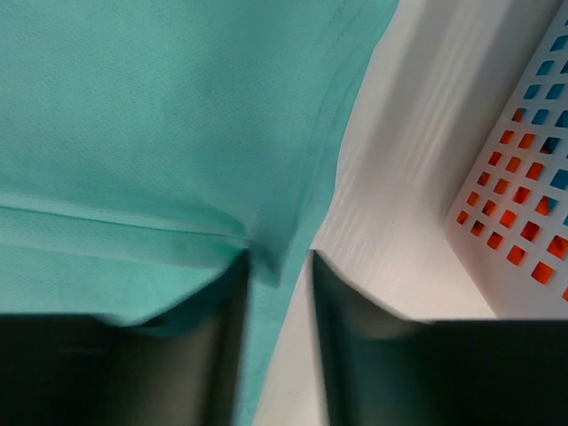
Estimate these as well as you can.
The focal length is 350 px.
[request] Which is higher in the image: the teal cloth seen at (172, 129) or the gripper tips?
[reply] the teal cloth seen at (172, 129)
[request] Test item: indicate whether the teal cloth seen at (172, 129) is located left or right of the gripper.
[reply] left
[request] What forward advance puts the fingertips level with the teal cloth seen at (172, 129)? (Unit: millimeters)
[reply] 31
